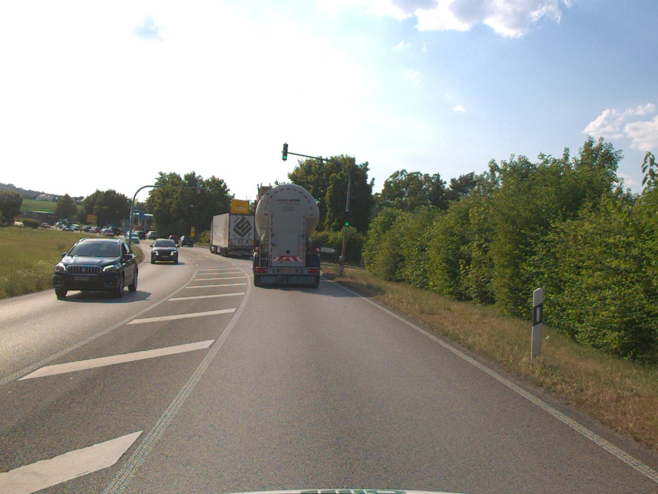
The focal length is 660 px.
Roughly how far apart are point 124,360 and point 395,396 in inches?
151

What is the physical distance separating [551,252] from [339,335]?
4996 mm

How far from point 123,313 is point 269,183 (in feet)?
37.0

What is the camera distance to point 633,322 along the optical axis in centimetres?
1026

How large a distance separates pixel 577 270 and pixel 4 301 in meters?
13.4

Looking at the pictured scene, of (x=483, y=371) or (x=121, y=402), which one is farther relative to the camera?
(x=483, y=371)

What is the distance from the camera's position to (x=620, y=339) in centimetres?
998

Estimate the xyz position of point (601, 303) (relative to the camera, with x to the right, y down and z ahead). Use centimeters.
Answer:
(456, 90, 1120)

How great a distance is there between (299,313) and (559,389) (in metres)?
8.88

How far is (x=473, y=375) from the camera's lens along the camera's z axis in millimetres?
8219

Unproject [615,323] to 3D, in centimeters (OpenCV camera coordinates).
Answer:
(455, 116, 1063)

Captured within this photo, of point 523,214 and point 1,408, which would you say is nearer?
point 1,408

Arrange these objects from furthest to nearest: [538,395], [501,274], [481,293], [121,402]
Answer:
[481,293], [501,274], [538,395], [121,402]

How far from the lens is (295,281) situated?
80.7 ft

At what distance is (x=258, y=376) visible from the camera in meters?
7.86

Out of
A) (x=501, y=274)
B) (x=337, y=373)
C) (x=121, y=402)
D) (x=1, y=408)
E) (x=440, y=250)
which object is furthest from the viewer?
(x=440, y=250)

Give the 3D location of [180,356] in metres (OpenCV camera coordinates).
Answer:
(-2.05, 1.44, 9.16)

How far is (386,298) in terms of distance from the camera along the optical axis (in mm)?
19860

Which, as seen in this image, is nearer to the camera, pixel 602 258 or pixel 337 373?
pixel 337 373

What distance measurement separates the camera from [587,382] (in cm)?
742

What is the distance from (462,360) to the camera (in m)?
9.25

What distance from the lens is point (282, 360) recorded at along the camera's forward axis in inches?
356

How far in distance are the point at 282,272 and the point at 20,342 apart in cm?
1482
